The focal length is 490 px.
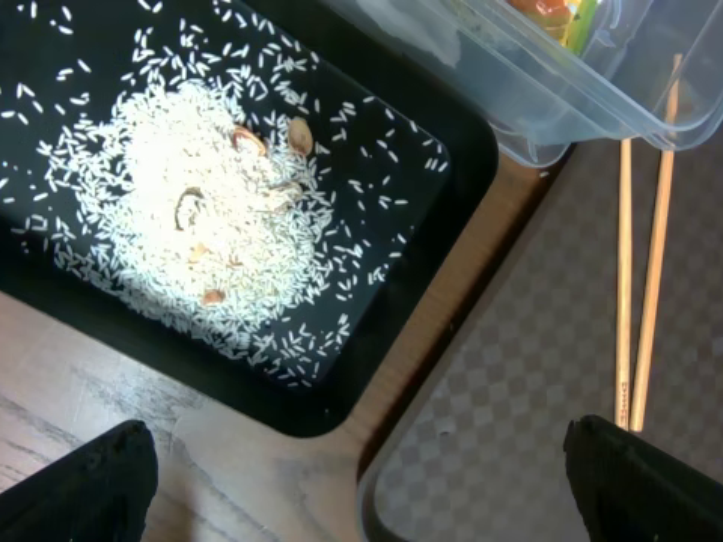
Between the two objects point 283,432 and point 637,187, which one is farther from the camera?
point 637,187

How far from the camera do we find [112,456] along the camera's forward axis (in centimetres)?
7.9

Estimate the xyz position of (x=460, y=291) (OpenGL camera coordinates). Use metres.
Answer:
(0.059, -0.012, -0.294)

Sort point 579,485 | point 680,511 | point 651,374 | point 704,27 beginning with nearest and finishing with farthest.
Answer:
point 680,511, point 579,485, point 704,27, point 651,374

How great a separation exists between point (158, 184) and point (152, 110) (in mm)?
37

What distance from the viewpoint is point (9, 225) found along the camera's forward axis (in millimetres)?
241

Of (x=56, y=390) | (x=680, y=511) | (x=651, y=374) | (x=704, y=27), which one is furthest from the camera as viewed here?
(x=651, y=374)

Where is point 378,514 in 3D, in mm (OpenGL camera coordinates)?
(11, -149, -299)

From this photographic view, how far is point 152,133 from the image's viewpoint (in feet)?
0.81

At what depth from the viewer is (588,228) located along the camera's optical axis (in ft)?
0.99

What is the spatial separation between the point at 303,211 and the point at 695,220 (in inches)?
10.01

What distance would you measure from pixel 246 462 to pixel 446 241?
0.561 feet

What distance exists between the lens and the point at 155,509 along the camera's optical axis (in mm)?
276

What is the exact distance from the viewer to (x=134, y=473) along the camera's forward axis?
8.7 cm

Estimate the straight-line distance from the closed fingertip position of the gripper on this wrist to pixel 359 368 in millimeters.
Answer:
175

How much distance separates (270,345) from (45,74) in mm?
177

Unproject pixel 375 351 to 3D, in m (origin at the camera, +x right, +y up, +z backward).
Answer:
(0.008, -0.044, -0.266)

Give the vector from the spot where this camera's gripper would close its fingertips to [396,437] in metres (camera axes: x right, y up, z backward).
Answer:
(0.023, -0.066, -0.197)

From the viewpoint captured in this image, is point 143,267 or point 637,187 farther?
point 637,187

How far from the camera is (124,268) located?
254 millimetres

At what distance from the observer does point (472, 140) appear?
0.854ft

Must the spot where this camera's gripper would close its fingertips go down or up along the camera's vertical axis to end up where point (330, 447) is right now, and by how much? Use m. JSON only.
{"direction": "down", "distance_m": 0.072}

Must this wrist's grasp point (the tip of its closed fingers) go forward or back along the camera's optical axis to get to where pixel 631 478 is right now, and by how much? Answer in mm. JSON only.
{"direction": "back", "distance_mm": 20}

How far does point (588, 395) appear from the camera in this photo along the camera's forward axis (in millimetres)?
317

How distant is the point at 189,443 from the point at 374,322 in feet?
0.41

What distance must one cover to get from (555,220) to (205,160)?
206 mm

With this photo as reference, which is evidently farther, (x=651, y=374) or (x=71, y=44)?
(x=651, y=374)
